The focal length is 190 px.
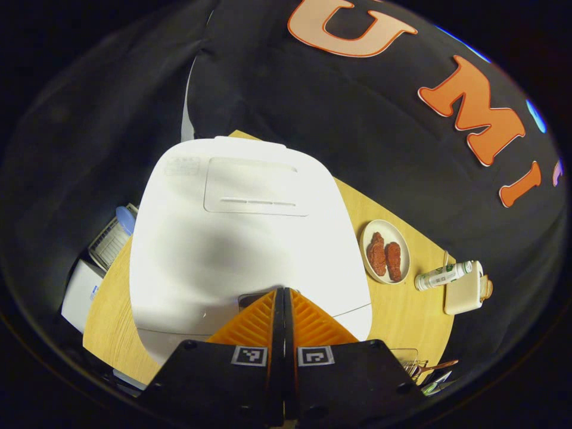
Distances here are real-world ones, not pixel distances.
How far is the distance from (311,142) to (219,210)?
495 mm

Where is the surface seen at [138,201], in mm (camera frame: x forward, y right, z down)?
(718, -711, -78)

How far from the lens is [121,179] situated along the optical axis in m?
0.495

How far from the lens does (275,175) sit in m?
0.245

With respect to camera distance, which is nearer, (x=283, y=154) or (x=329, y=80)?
(x=283, y=154)

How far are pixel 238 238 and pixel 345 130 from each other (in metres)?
0.492

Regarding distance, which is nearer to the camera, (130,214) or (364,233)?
(364,233)

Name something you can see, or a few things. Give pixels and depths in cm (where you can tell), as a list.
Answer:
- small dark button (252, 298)
- white rice cooker (233, 238): 18.0 cm
- bottle (443, 275)
- plate (385, 251): 46.4 cm

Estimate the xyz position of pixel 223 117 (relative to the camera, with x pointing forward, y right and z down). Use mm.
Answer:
(647, -247, -448)

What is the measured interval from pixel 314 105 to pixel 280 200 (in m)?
0.436

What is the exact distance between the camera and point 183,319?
11.6cm

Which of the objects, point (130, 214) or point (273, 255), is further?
point (130, 214)

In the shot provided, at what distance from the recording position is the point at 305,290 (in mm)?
168

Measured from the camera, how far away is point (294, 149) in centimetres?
63.5

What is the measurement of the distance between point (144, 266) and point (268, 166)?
20.1 cm

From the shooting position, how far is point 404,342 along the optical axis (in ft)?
1.074

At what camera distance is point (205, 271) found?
15.1 cm

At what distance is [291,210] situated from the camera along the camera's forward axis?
222 millimetres
